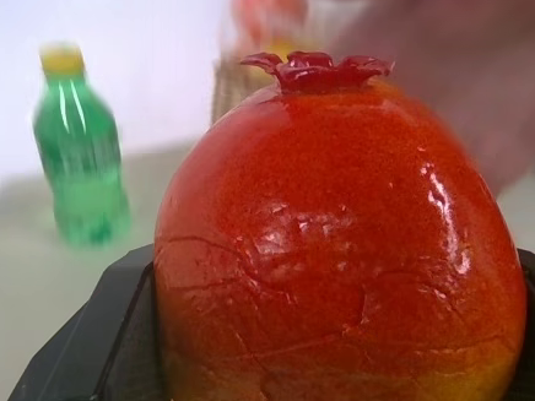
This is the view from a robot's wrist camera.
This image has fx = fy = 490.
**Question:** What length does the green bottle at (76, 135) have?
A: 0.16 m
B: 0.23 m
**Answer:** A

**Question:** Judging by the image, how wide do you think the green bottle at (76, 135) is?
A: 0.06 m
B: 0.12 m
**Answer:** A

